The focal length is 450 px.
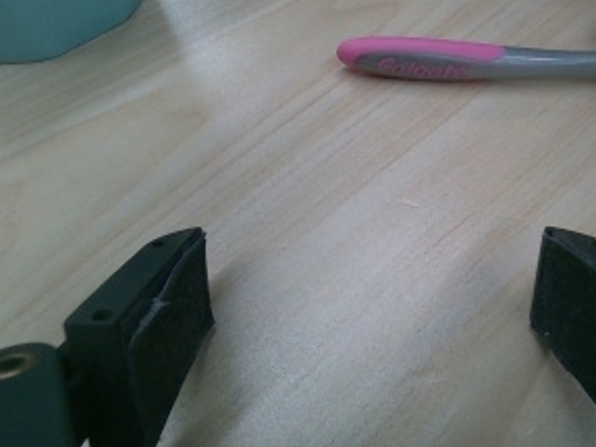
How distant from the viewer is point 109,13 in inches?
6.01

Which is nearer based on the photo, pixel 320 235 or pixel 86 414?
pixel 86 414

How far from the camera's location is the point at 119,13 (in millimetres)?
156

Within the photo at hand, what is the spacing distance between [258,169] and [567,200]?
84 millimetres

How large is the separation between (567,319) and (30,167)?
0.14m

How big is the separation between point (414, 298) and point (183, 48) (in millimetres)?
110

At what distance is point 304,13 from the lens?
0.16 m

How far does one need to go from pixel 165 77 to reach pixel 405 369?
0.370 ft

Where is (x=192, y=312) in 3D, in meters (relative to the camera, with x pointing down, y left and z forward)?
(0.017, 0.019, 0.085)

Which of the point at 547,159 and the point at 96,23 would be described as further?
the point at 96,23

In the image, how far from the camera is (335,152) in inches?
5.01

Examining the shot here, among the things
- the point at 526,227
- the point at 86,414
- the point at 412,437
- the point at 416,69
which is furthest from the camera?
the point at 416,69

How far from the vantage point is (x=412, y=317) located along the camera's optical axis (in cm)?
10.3

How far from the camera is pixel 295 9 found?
0.16 metres

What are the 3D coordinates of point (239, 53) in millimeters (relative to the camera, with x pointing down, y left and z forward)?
(-56, 19, 150)

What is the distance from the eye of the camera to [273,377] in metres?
0.10

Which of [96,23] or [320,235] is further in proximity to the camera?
[96,23]

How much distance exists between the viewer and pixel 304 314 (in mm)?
105

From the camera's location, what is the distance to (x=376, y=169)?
124mm

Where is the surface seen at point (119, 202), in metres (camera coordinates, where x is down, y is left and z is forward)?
(-0.006, 0.047, 0.123)

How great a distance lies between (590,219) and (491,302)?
0.04m

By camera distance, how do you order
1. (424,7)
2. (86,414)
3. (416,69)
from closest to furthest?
(86,414) → (416,69) → (424,7)

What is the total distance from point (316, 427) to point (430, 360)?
0.094ft
